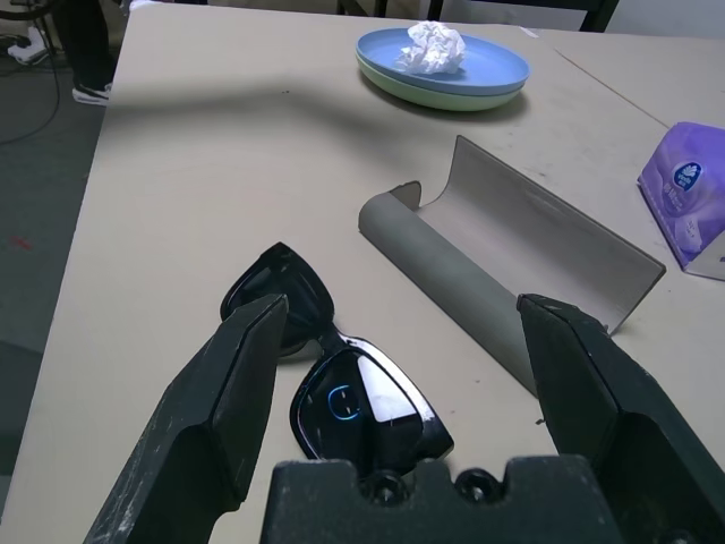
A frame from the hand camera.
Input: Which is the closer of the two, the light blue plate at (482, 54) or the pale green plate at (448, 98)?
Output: the pale green plate
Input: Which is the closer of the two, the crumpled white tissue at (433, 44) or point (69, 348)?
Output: point (69, 348)
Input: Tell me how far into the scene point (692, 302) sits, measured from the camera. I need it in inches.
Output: 11.5 inches
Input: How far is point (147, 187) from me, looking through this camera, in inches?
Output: 11.5 inches
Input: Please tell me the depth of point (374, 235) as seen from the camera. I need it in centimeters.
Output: 28.4 centimeters
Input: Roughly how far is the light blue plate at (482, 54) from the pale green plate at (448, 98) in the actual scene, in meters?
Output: 0.159 meters
